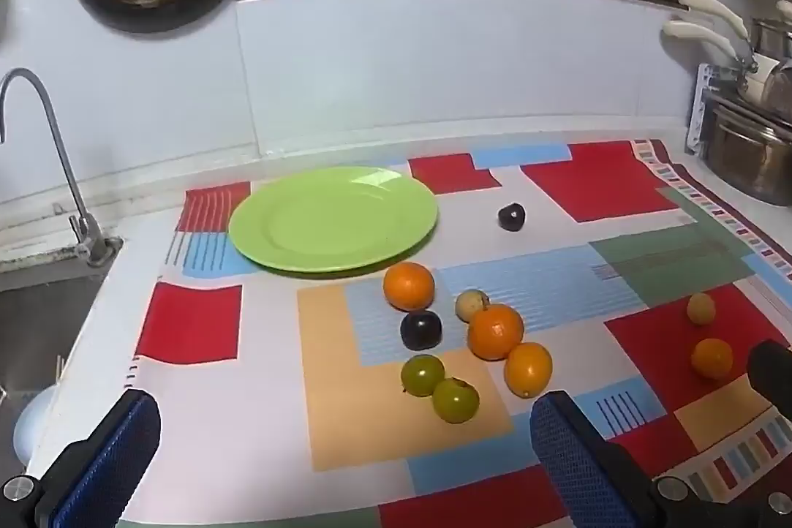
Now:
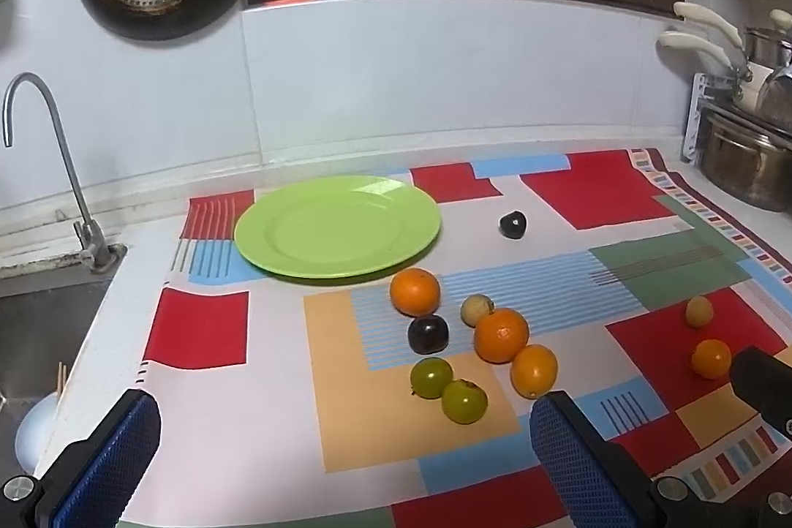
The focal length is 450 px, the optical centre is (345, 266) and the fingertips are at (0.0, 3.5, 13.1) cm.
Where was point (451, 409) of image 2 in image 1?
[442, 407]
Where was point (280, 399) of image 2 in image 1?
[271, 396]
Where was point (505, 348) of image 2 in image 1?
[499, 345]
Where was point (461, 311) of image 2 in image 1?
[456, 307]
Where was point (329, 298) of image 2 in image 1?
[322, 291]
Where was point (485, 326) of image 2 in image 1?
[479, 322]
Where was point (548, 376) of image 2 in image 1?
[543, 375]
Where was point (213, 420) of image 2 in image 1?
[204, 417]
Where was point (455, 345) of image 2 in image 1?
[449, 341]
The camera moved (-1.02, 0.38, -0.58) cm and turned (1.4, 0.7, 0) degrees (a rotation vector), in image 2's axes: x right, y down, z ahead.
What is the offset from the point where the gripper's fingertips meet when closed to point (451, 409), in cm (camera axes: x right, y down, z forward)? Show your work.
Match in image 1: (442, 407)
Lens distortion: too large to triangulate
Depth: about 26.7 cm
Right of the camera: about 6.7 cm
Down from the camera: about 9.0 cm
From the fingertips = (right, down, depth) - fingertips = (6.7, 9.0, 26.7) - (0.0, 3.5, 13.1) = (6.7, 5.5, 13.6) cm
Is that point where the fingertips would close? no
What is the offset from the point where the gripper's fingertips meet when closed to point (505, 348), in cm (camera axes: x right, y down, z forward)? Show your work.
Match in image 1: (499, 345)
Lens distortion: too large to triangulate
Depth: about 29.4 cm
Right of the camera: about 11.1 cm
Down from the camera: about 5.7 cm
From the fingertips = (right, down, depth) - fingertips = (11.1, 5.7, 29.4) - (0.0, 3.5, 13.1) = (11.1, 2.2, 16.3) cm
Is that point where the fingertips would close? no
